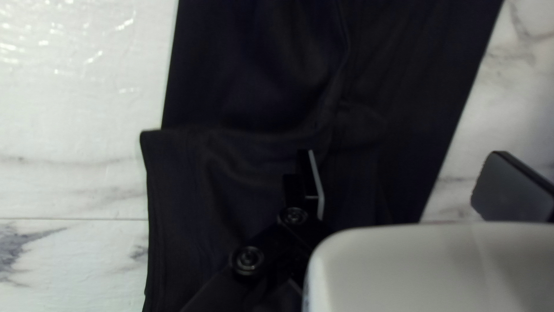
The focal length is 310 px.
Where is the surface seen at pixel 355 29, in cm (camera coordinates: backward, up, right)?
(-19.5, 8.1, 5.4)

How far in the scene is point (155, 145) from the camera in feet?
0.633

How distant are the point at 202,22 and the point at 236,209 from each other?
4.77 inches

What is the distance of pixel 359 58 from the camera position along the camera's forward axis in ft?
0.665

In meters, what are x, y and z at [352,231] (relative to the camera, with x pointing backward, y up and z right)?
(-0.078, -0.019, 0.021)

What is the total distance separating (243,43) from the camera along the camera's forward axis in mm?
183

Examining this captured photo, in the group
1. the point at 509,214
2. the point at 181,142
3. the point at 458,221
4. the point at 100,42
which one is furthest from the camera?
the point at 458,221

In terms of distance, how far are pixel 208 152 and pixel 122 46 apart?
7.8cm

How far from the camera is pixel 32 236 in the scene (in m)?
0.198

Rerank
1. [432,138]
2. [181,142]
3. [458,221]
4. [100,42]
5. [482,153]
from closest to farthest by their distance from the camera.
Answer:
[100,42] < [181,142] < [432,138] < [482,153] < [458,221]

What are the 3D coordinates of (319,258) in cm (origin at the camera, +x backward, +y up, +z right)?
(-7.3, -2.4, 1.2)

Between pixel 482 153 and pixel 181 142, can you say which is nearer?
pixel 181 142

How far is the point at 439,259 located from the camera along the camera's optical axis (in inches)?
2.71

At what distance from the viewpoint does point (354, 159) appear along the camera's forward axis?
0.738 ft

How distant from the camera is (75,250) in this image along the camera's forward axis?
0.683 ft

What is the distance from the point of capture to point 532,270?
0.215ft

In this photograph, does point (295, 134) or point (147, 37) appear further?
point (295, 134)

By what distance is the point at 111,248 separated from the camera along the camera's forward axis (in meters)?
0.214

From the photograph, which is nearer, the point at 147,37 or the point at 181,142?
the point at 147,37

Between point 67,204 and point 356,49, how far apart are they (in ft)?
0.694

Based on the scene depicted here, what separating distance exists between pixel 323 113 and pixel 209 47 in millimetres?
83

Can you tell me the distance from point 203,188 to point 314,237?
12.5 cm
